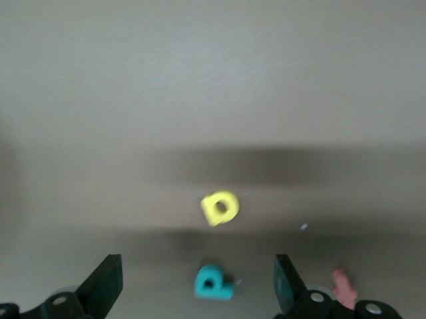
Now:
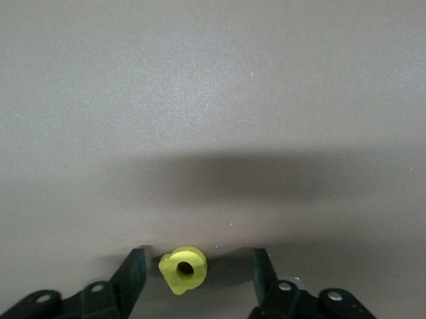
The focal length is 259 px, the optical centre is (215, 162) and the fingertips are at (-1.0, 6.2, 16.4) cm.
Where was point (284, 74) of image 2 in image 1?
[320, 66]
